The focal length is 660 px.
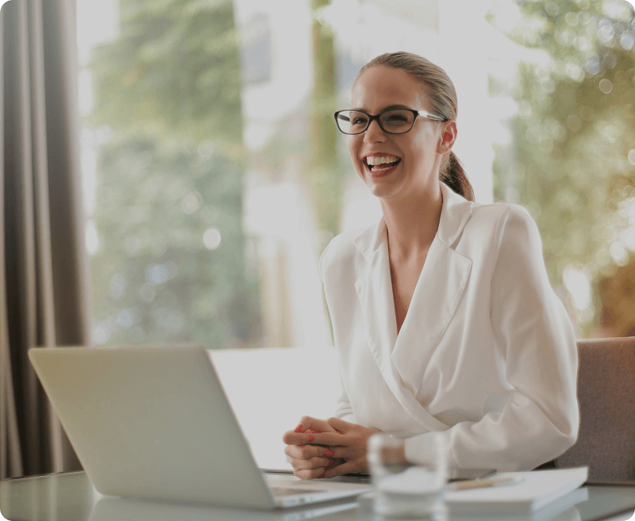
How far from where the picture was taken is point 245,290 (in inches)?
131

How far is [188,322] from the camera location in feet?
11.1

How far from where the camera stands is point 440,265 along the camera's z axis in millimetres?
1395

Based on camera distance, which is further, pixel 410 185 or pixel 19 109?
pixel 19 109

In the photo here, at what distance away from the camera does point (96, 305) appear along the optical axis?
11.0ft

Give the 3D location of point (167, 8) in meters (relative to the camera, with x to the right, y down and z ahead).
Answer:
(-0.78, -1.32, 3.46)

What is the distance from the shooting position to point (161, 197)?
342 centimetres

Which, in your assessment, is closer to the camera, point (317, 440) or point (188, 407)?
point (188, 407)

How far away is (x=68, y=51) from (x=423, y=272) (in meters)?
1.77

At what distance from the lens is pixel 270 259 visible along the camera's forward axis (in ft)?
10.8

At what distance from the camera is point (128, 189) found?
3.43 m

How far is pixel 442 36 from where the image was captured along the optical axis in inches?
124

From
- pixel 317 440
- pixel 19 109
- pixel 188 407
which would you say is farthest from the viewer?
pixel 19 109

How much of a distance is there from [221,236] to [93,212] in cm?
67

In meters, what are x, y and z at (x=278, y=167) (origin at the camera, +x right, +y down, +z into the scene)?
(-0.20, -0.47, 3.33)

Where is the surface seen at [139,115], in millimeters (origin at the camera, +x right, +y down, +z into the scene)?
(-932, -760, 3457)

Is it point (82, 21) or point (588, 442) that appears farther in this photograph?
point (82, 21)

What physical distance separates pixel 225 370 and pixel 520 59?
2011 mm

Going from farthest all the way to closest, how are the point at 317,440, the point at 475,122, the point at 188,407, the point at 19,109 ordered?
the point at 475,122 → the point at 19,109 → the point at 317,440 → the point at 188,407

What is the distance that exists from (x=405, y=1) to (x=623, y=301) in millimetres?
1755

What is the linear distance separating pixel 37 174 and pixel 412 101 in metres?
1.56

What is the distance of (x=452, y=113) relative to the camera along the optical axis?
1.55 meters

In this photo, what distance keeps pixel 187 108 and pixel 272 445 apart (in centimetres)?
175
